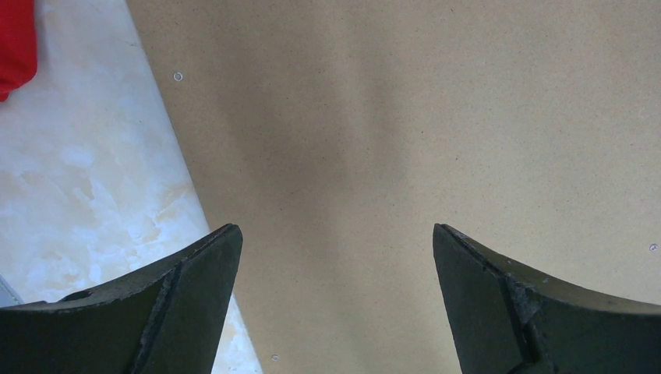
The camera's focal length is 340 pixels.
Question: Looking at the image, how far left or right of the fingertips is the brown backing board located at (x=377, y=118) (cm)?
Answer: right: 2.4 cm

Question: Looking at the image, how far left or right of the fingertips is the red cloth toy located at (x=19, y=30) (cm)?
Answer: left: 14.6 cm

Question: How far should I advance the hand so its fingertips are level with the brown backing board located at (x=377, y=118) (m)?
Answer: 0.074 m

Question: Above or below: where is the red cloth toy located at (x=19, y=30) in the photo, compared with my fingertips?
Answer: above

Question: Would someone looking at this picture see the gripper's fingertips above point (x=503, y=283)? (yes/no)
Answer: yes

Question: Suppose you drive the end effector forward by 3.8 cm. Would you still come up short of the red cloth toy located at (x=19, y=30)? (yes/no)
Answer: yes

